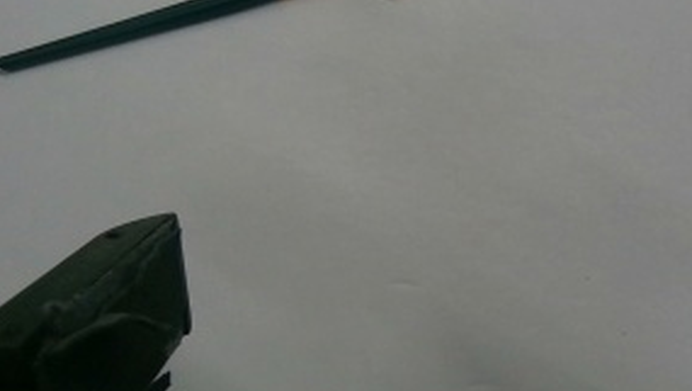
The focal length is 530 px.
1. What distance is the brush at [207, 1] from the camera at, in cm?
That's 20.7 cm.
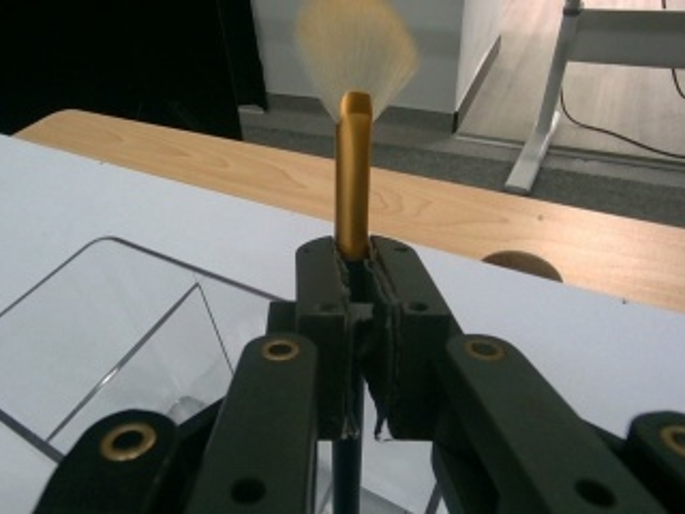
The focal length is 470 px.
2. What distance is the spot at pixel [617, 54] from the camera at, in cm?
That's 138.8 cm.
